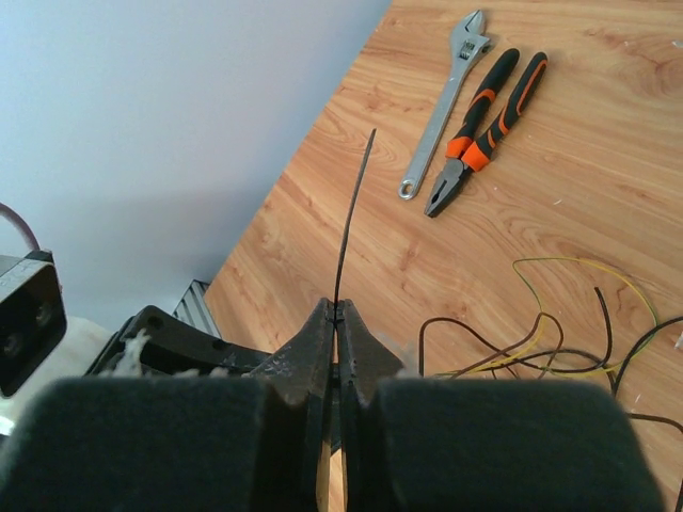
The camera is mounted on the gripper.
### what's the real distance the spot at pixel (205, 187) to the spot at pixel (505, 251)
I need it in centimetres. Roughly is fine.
Approximately 49 cm.

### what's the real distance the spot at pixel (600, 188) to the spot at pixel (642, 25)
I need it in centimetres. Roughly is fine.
Approximately 16 cm.

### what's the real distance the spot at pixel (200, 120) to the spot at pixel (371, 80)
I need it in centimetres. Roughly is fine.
Approximately 27 cm.

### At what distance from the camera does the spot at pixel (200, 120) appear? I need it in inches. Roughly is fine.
Somewhere near 25 in.

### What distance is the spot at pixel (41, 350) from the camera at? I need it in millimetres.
Approximately 172 mm.

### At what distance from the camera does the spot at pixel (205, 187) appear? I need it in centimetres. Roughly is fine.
69 cm, roughly.

